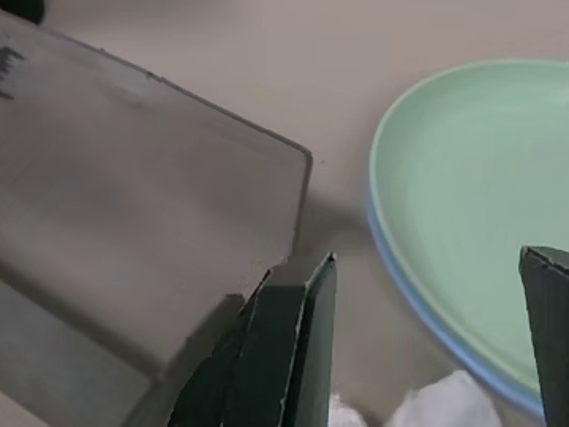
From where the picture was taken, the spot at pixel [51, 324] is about 16.9 cm away.
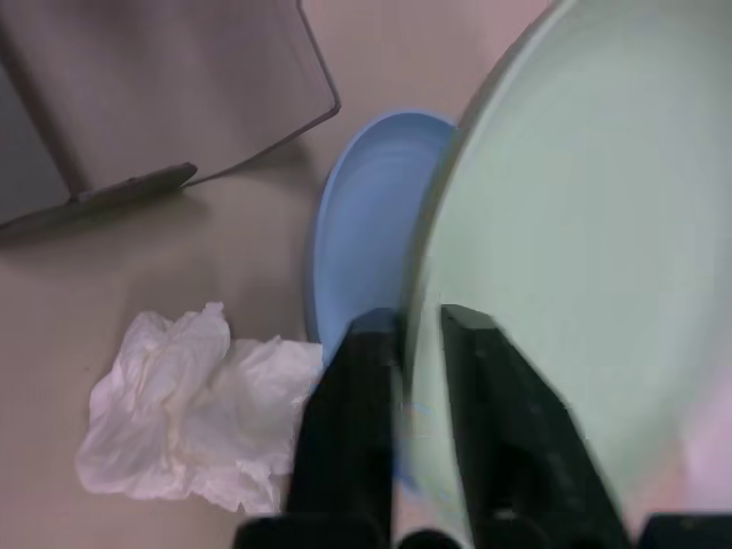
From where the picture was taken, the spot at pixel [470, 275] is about 11.8 cm away.
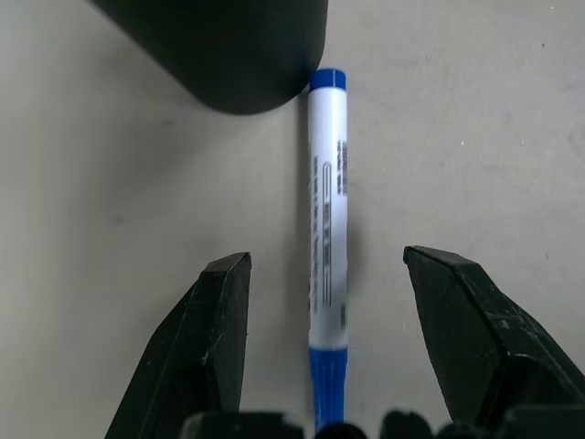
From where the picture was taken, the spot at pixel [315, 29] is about 10.6 cm away.
